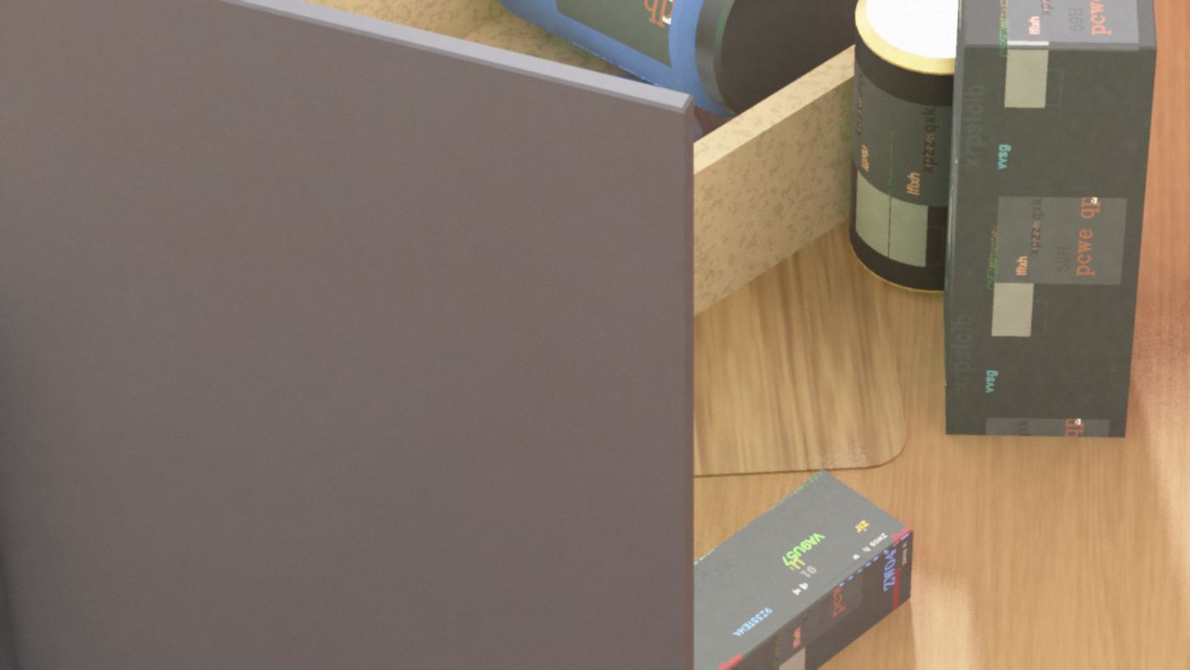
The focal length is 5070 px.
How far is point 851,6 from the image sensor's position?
2.02 m

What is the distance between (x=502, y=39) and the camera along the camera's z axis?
2113mm

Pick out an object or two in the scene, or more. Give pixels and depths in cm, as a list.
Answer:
- box (1045, 214): 186.6 cm

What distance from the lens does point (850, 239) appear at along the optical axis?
2.02m

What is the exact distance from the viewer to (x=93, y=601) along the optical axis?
1.66 metres

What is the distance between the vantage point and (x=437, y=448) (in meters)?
1.55

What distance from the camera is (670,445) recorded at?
1.51m

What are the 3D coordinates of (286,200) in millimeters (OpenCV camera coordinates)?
(-91, -40, 1497)

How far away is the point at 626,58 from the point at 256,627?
1.511 ft

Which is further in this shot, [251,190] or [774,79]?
[774,79]

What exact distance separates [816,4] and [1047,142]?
0.20m

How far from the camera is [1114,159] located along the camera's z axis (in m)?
1.85

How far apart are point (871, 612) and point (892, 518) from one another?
0.04m

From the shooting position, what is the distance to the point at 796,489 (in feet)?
6.15

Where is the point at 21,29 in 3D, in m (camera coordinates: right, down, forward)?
(-0.169, -0.090, 1.490)

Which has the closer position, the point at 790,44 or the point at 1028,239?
the point at 1028,239

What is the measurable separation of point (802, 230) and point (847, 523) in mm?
191

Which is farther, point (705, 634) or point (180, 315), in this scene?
point (705, 634)
